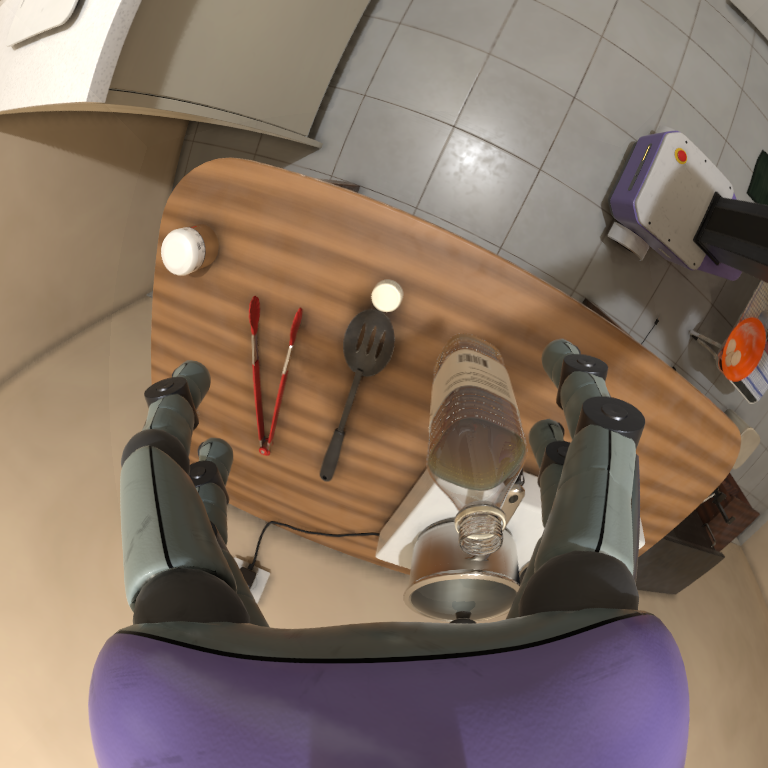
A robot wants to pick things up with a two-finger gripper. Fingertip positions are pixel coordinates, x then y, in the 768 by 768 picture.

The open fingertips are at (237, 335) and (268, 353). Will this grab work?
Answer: No

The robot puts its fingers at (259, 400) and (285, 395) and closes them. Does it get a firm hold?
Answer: No

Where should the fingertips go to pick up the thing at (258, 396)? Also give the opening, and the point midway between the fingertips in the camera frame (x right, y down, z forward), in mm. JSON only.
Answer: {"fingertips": [[246, 381], [275, 387]], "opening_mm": 51, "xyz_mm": [-188, 0, 512]}

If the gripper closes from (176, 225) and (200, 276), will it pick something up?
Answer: Yes

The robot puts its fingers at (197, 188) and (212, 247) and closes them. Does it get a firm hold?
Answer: No

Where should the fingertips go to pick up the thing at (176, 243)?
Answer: [[183, 220], [198, 277]]

